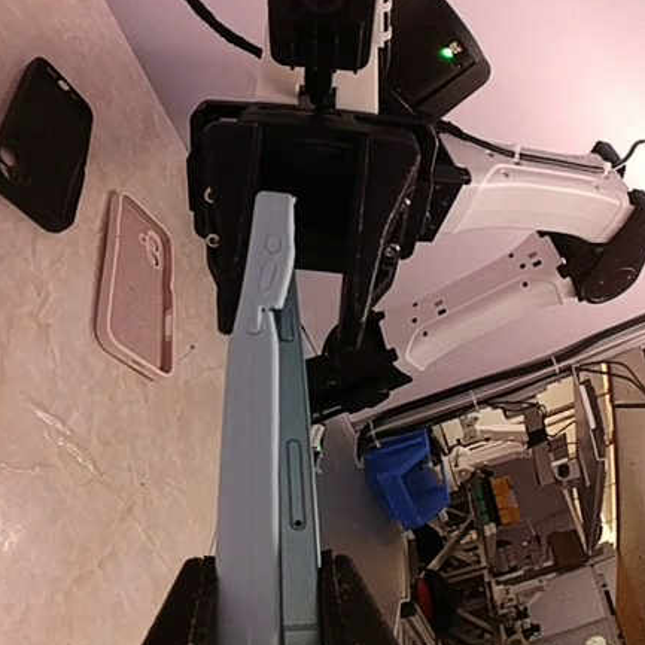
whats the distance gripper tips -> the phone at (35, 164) around 0.319 m
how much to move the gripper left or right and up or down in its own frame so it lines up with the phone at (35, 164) left by 0.152 m; up by 0.038 m
